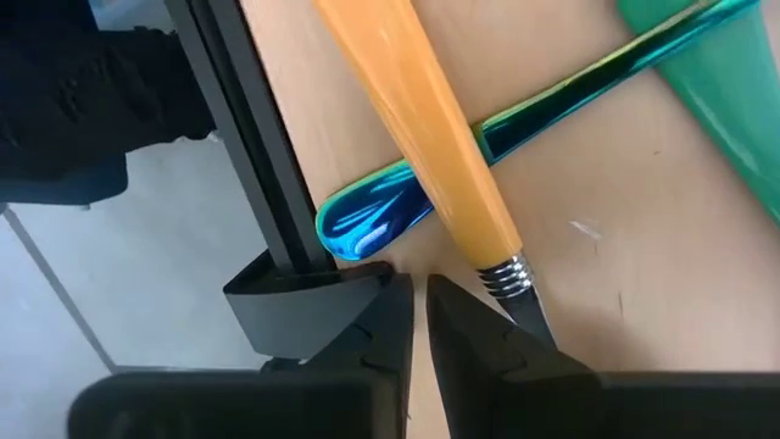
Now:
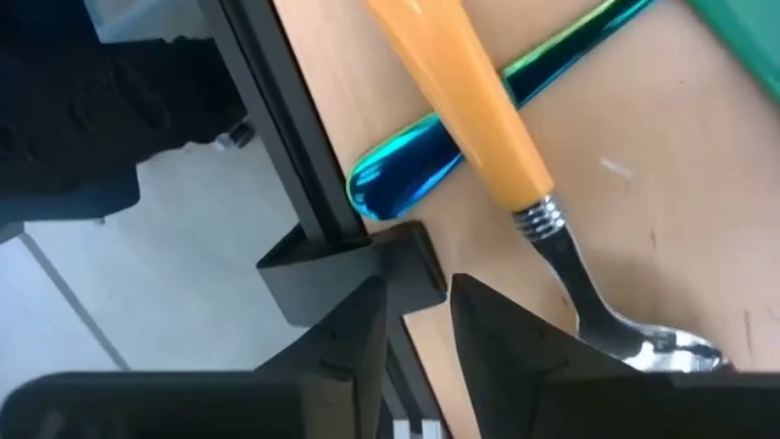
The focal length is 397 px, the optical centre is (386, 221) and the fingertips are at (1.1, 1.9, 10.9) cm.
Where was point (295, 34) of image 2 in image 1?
[273, 69]
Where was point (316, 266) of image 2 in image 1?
[285, 298]
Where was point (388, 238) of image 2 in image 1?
[357, 277]
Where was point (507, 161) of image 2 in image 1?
[477, 217]
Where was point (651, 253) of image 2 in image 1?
[617, 313]
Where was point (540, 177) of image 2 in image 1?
[509, 236]
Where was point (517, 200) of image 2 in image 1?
[485, 257]
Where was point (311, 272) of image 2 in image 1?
[280, 304]
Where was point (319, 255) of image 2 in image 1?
[289, 288]
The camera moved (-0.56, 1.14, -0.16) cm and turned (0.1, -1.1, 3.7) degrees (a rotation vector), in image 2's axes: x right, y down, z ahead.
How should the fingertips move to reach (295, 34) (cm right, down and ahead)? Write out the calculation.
Match in image 1: (273, 69)
Lens distortion: small
Without the rotation = (273, 69) rotated by (-0.1, 1.1, -3.7) degrees = (272, 78)
Disparity in y = 78 - 34 = 44 px
Pixels from centre = 78 - 221 = -143 px
Depth = (focal length * move down - pixels from centre * move ahead) / disparity = (397 * 1.14 - (-143) * (-0.16)) / 44 = (452.58 - 22.88) / 44 = 429.7 / 44 = 9.8 cm
Right of the camera = (x - centre x) * depth / focal length = (295 - 386) * 9.8 / 397 = -2.2 cm
Down from the camera = (y - centre y) * depth / focal length = (34 - 221) * 9.8 / 397 = -4.6 cm
From the fingertips = (right, down, depth) - fingertips = (-2.2, -4.6, 9.8) - (1.1, 1.9, 10.9) = (-3.3, -6.5, -1.1) cm
Is that point where the fingertips would close? no
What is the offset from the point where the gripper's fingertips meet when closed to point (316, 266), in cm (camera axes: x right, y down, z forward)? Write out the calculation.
Match in image 1: (285, 298)
Lens distortion: small
Without the rotation = (285, 298) rotated by (-0.1, 1.1, -3.7) degrees = (298, 304)
Disparity in y = 304 - 266 = 38 px
Pixels from centre = 304 - 221 = 83 px
Depth = (focal length * move down - pixels from centre * move ahead) / disparity = (397 * 1.14 - 83 * (-0.16)) / 38 = (452.58 - (-13.28)) / 38 = 465.86 / 38 = 12.3 cm
Right of the camera = (x - centre x) * depth / focal length = (316 - 386) * 12.3 / 397 = -2.2 cm
Down from the camera = (y - centre y) * depth / focal length = (266 - 221) * 12.3 / 397 = 1.4 cm
From the fingertips = (right, down, depth) - fingertips = (-2.2, 1.4, 12.3) - (1.1, 1.9, 10.9) = (-3.3, -0.5, 1.4) cm
Is that point where the fingertips would close? maybe
